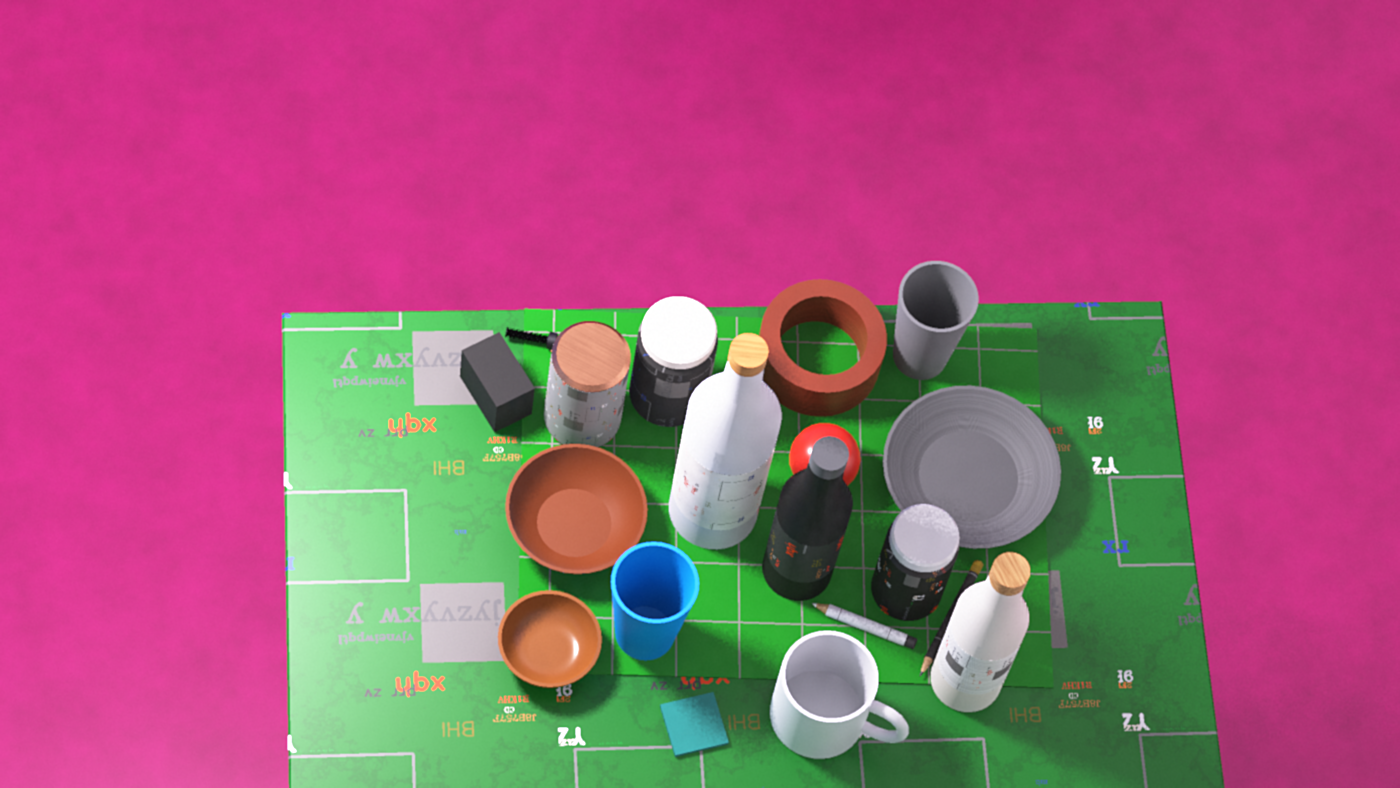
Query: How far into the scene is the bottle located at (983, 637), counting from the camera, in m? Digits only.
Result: 3.00
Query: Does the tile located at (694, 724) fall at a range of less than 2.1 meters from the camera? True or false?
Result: False
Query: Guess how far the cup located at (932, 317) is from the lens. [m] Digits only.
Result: 3.26
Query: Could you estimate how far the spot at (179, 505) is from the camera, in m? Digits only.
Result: 4.12
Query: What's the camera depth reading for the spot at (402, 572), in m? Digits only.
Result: 3.14
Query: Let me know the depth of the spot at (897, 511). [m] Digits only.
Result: 3.21
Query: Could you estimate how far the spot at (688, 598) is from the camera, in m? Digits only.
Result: 3.07
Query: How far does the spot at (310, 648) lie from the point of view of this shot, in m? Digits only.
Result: 3.11
